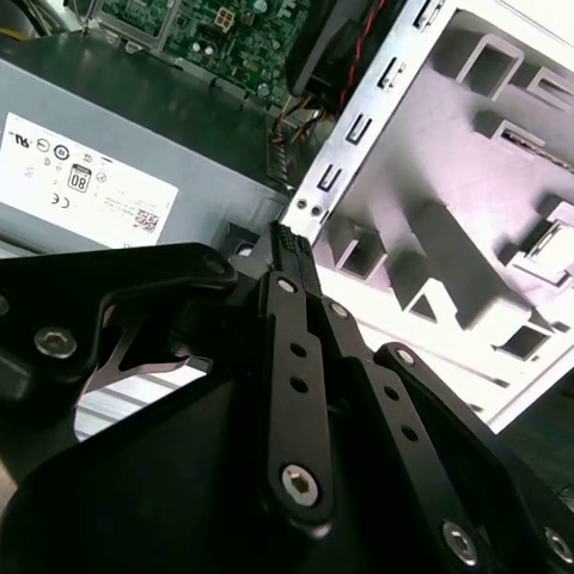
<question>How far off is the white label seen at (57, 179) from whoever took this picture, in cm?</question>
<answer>The camera is 21.3 centimetres from the white label seen at (57, 179).</answer>
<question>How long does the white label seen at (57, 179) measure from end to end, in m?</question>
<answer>Approximately 0.078 metres.</answer>
